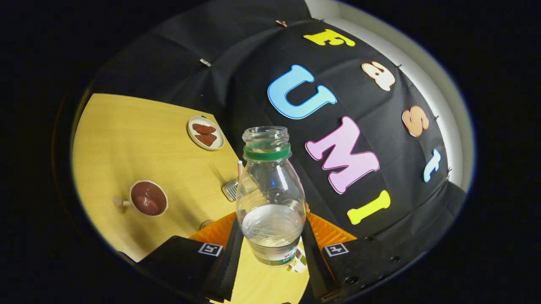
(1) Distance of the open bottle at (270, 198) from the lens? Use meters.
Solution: ~0.091 m
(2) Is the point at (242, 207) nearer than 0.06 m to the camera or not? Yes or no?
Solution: no
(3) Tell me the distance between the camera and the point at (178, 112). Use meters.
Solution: ~0.538 m
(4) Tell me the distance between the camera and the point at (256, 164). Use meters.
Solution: ~0.090 m
